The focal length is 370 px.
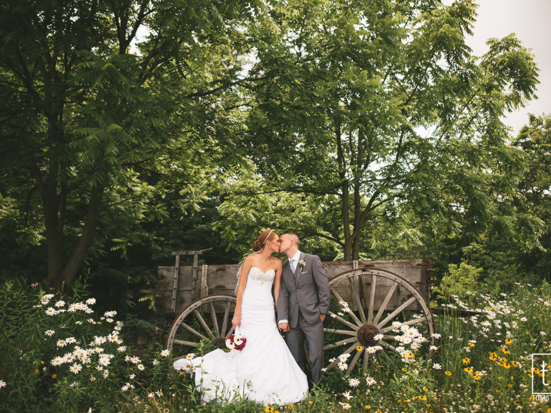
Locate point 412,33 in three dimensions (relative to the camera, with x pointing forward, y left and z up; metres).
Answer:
(7.09, -2.67, 3.37)

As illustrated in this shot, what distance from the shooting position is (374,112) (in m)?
5.43

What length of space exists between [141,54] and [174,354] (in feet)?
18.8

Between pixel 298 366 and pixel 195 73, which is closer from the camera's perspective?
pixel 298 366

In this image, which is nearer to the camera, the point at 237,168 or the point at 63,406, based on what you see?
the point at 63,406

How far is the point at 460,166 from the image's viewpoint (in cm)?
661

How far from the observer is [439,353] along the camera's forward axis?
4.22 metres

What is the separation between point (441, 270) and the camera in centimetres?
2487

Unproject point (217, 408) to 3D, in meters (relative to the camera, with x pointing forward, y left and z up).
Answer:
(3.43, 0.54, -1.88)

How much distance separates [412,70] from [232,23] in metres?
3.52

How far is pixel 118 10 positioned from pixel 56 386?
490cm

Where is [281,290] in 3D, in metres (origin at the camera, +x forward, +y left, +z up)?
(4.38, -0.07, -1.00)

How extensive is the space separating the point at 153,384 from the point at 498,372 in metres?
3.50

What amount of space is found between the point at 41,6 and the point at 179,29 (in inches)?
59.6

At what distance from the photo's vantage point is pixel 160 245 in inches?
468

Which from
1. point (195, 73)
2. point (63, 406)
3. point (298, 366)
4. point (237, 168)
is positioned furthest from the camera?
point (195, 73)

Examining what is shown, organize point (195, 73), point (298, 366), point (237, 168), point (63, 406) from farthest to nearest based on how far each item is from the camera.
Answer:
point (195, 73), point (237, 168), point (298, 366), point (63, 406)

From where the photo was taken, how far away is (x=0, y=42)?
14.9 feet

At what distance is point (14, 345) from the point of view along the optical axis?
3792mm

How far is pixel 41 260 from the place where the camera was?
9369 millimetres

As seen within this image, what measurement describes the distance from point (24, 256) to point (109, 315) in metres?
6.77

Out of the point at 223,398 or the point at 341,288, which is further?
the point at 341,288

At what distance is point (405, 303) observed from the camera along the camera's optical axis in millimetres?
4425
